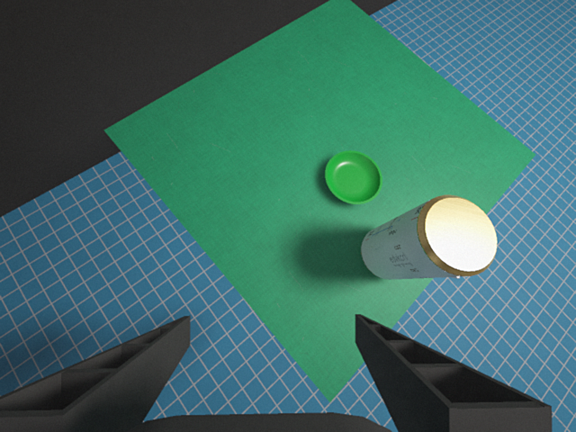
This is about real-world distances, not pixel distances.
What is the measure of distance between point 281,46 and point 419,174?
296 millimetres

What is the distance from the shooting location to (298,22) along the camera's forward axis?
40.0cm

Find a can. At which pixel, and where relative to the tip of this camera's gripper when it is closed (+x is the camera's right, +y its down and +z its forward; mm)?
(432,241), offset (118, -47, 41)

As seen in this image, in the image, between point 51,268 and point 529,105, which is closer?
point 51,268

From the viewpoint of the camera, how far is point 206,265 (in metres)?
0.276

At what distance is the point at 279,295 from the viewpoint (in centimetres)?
27.4

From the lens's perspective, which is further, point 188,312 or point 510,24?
point 510,24

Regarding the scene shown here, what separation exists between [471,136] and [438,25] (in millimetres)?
234

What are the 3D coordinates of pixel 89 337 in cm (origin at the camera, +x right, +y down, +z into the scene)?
(-20.7, 12.7, 24.5)

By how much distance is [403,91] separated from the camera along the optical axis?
378 mm

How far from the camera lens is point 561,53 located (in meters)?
0.440

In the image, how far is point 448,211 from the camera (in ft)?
0.615

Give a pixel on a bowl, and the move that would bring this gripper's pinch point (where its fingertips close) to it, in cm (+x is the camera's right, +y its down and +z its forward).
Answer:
[354,177], offset (9.9, -11.8, 18.4)

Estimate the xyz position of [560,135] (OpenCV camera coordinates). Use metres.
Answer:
(0.443, -0.131, 0.383)

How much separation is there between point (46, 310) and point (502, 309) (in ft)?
1.723

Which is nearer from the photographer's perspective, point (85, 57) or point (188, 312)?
point (188, 312)

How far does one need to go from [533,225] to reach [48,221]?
0.626m

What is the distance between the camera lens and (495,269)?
308 millimetres

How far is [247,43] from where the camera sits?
2.160 feet
